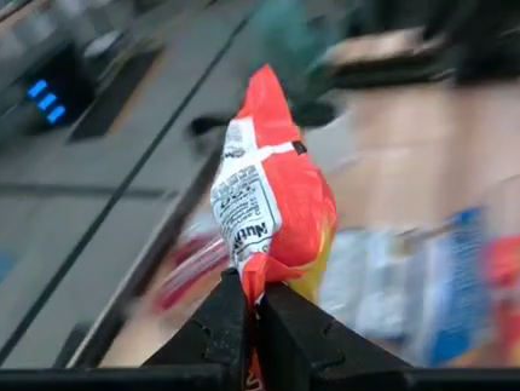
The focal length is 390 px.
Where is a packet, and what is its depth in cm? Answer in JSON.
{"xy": [271, 193], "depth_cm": 10.1}
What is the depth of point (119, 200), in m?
2.299
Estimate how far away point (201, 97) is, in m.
2.850
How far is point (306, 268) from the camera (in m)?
0.098
